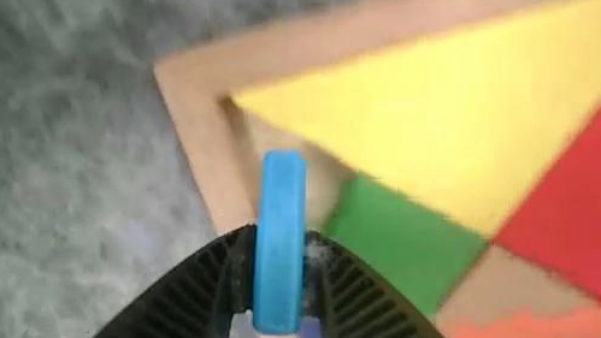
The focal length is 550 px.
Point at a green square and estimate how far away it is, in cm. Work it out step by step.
Position in the image: (412, 244)
Opposite edges: (342, 189), (459, 280)
Span in the image = sqrt((459 - 342)**2 + (280 - 189)**2) = 148 px
Actual span ~ 4.0 cm
Distance = focal length * actual span / span in the image = 550 * 4.0 / 148 = 14.9 cm
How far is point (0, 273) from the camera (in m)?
0.15
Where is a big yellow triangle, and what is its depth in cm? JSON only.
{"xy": [458, 117], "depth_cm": 12.4}
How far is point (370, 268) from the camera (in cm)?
11.1
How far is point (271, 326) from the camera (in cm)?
11.1
